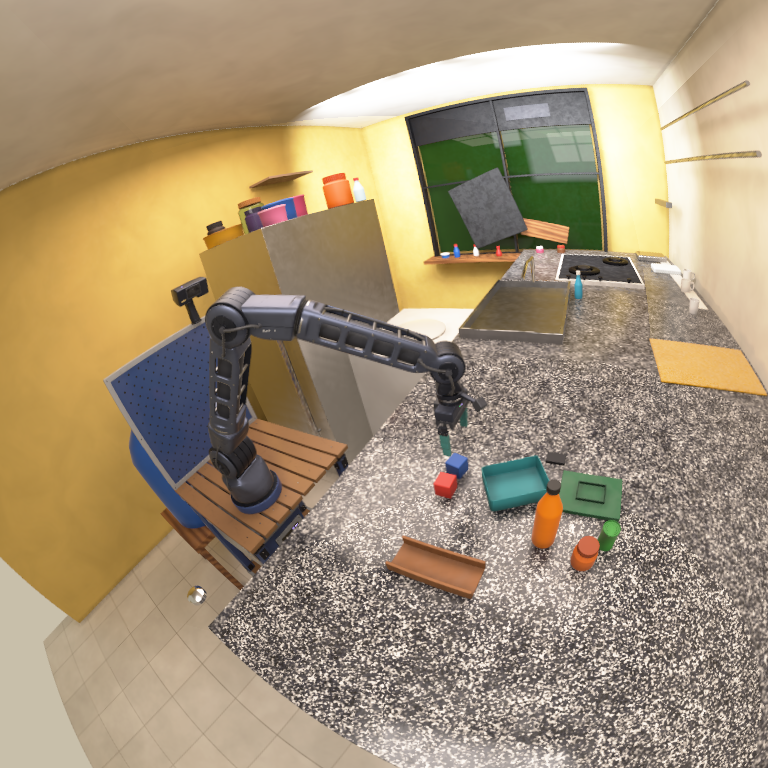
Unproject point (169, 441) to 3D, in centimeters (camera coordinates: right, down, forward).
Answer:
(-91.4, 24.5, 124.3)

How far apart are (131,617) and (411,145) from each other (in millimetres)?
5021

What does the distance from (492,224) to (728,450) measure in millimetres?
3147

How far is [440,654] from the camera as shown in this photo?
538 mm

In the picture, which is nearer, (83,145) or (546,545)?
(546,545)

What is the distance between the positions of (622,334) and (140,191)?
120.76 inches

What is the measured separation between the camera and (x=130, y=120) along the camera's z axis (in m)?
1.164

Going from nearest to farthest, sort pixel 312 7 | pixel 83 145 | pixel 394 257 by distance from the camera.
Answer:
pixel 312 7
pixel 83 145
pixel 394 257

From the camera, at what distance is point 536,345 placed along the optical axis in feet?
4.954

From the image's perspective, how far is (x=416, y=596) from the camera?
2.203ft

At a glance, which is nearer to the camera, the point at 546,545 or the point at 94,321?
the point at 546,545

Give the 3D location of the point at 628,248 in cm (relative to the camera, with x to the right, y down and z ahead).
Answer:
(254.1, -140.8, 271.5)

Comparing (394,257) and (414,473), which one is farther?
(394,257)

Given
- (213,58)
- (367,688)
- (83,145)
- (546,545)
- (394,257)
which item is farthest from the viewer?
(394,257)

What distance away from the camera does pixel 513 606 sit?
0.590 metres

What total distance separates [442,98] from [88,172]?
324.2 cm

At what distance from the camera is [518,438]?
103.3 centimetres

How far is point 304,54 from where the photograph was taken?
1.241 metres

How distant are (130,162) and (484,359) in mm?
2596

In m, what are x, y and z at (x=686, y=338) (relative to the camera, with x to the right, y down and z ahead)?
(1.532, -0.230, 1.238)

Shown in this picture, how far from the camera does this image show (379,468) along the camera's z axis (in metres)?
1.070

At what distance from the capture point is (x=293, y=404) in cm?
216.2

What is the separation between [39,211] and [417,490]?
2.548 metres
